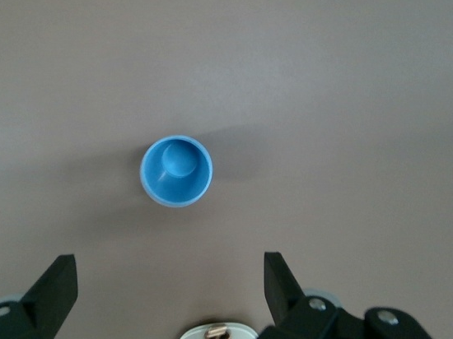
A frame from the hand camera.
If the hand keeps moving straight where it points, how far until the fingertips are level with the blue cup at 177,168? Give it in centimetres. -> About 30.1 centimetres.
